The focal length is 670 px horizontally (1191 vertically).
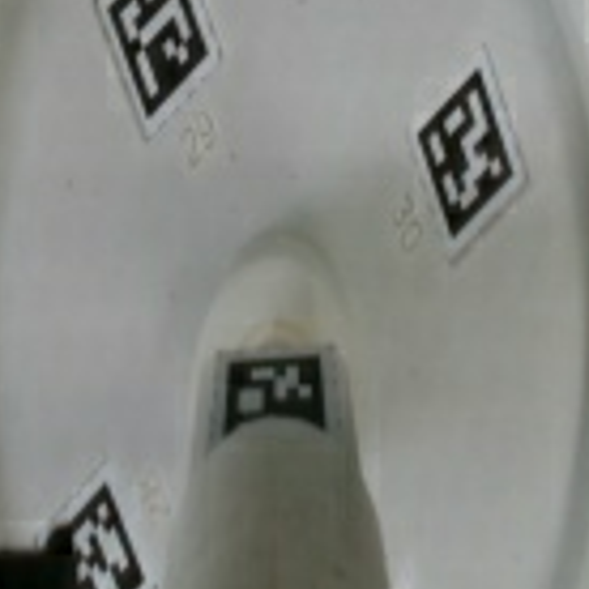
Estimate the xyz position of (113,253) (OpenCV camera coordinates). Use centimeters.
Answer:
(-5.1, -0.6, 19.1)

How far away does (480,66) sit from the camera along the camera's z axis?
185 mm

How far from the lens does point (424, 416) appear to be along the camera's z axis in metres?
0.20

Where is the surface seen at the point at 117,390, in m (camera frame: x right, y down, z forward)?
(-0.050, 0.015, 0.195)

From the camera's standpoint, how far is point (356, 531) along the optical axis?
11.5cm

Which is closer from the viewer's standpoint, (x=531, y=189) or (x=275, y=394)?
(x=275, y=394)

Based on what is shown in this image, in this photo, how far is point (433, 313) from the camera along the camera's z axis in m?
0.19

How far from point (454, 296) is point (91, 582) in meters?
0.12

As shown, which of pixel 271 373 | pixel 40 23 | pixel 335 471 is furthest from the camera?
pixel 40 23

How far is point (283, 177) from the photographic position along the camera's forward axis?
0.19 m

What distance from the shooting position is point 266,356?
5.89 inches

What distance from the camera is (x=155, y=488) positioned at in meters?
0.20

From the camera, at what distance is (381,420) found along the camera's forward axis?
7.71 inches

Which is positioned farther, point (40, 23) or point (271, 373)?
point (40, 23)

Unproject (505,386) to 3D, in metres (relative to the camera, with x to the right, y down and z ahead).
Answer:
(0.061, 0.015, 0.194)

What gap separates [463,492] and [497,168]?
2.13 inches

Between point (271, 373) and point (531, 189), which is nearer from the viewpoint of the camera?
point (271, 373)

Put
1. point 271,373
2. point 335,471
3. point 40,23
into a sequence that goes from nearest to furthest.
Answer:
point 335,471
point 271,373
point 40,23

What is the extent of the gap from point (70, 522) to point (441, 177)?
0.394 feet

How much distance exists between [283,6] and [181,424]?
73 mm

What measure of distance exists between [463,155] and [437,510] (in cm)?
5.9

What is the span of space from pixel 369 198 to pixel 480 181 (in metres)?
0.03

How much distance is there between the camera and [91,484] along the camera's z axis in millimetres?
197
